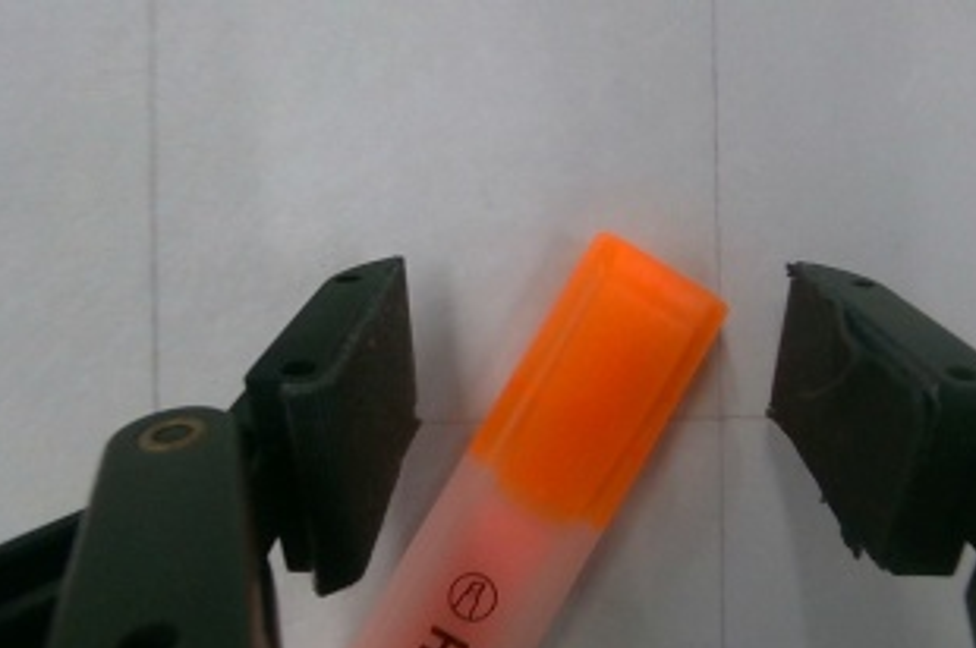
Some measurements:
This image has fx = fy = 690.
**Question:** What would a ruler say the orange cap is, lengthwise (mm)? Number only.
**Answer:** 40

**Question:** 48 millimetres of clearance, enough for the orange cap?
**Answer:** Yes

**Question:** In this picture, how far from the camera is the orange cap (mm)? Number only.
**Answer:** 99

